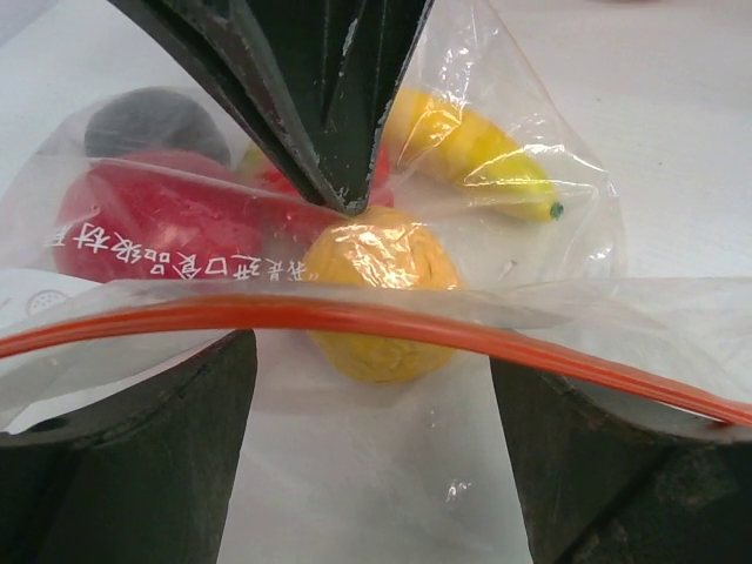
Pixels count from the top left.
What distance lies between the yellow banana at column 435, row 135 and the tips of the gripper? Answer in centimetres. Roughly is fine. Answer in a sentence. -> The yellow banana at column 435, row 135 lies roughly 9 cm from the fingertips.
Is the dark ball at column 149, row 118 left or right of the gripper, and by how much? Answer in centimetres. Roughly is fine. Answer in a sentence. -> To line the gripper up with the dark ball at column 149, row 118, it needs to move 11 cm left.
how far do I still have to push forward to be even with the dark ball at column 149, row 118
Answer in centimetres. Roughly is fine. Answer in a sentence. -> The forward distance from the fingertips along the gripper's axis to the dark ball at column 149, row 118 is 12 cm.
